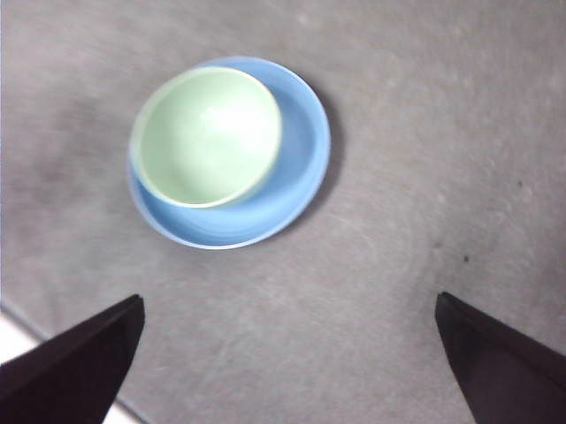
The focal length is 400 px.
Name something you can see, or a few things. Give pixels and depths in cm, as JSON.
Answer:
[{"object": "plate", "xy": [296, 168], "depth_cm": 37.6}, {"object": "bowl", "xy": [209, 138], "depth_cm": 40.3}]

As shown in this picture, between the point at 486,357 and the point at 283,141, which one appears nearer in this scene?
the point at 486,357

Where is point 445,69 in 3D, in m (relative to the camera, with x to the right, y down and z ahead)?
(0.150, -0.137, 0.386)

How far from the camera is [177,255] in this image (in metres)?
0.384

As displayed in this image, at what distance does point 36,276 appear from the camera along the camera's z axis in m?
0.405

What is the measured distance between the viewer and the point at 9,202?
0.440m

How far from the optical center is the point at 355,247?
34.9 cm

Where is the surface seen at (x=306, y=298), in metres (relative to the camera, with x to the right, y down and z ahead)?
(0.014, 0.076, 0.345)

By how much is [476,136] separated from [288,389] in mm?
273

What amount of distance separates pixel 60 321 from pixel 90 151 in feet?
0.596

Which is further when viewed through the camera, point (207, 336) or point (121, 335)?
point (207, 336)

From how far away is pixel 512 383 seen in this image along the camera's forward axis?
0.285ft

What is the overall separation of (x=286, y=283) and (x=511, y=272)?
0.183 metres

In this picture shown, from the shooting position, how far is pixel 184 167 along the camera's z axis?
1.281 feet

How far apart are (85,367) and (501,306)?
12.21 inches

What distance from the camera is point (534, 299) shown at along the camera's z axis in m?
0.312

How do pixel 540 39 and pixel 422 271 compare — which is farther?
pixel 540 39

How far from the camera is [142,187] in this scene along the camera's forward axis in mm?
392
